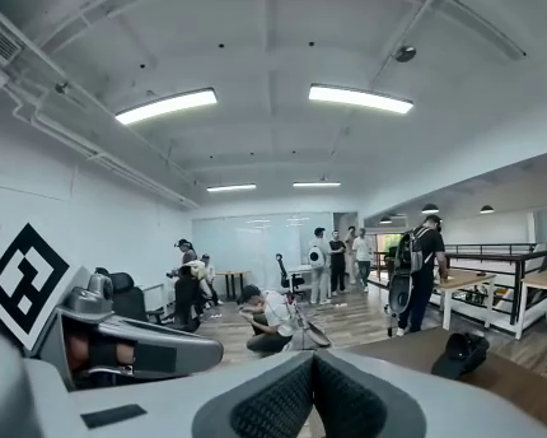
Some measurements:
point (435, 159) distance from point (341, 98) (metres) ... 2.19
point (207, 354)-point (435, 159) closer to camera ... point (207, 354)
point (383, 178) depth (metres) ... 4.42
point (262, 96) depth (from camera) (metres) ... 2.99
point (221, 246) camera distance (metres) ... 5.31
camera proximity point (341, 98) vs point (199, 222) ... point (341, 98)
